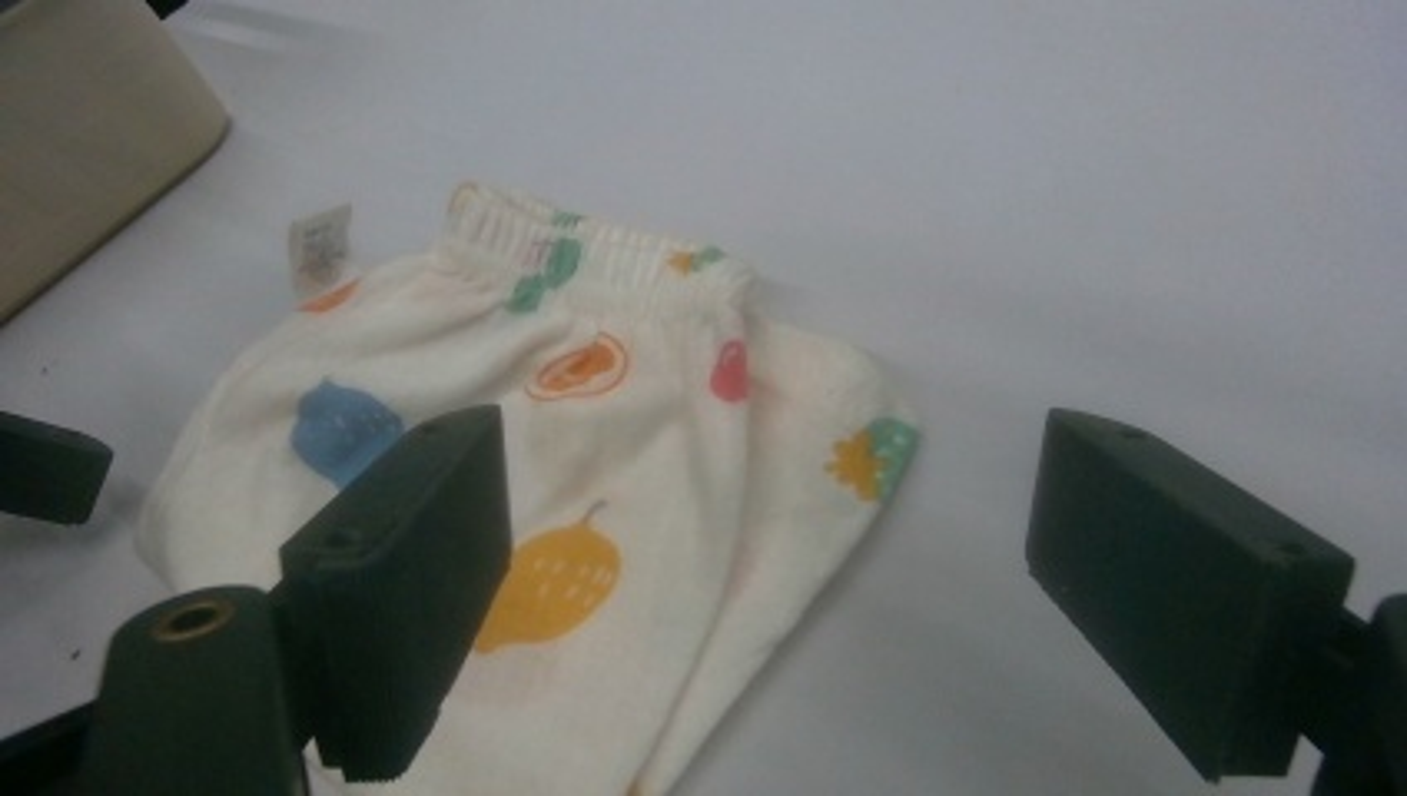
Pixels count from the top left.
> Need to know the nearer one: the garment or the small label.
the garment
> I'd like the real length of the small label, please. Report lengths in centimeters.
2.2 cm
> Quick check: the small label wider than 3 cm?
no
